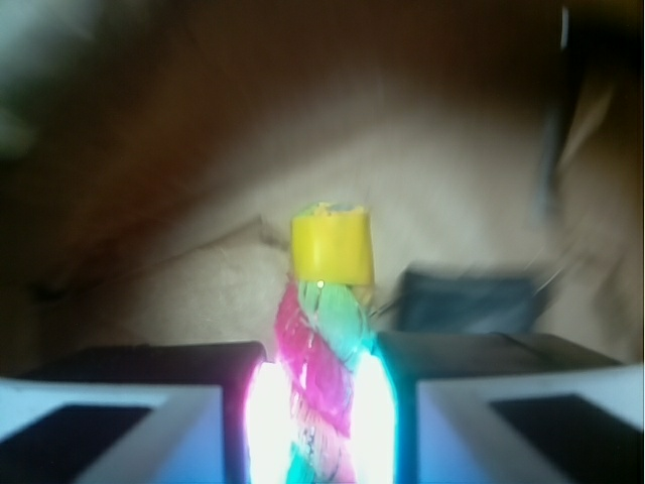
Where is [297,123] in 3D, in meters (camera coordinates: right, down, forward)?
(-0.004, -0.055, 0.149)

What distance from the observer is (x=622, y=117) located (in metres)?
0.134

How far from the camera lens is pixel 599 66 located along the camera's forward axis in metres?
0.141

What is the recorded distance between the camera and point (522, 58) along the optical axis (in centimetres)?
14.6

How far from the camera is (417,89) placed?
0.146 meters

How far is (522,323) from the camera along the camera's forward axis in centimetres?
11.8

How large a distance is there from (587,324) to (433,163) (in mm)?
84

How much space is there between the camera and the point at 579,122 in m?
0.135

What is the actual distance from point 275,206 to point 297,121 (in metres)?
0.041

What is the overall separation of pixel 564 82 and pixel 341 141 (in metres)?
0.108

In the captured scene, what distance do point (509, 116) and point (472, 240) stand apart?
0.060 metres

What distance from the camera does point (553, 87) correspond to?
14.1 cm

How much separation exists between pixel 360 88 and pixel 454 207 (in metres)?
0.068

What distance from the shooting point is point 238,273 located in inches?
5.30

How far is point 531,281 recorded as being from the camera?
12.2 cm

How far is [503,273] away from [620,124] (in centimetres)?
9.3

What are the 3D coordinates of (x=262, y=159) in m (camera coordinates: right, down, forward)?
(-0.019, -0.038, 0.146)

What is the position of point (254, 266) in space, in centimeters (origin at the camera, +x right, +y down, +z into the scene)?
(-2.1, 0.8, 13.5)
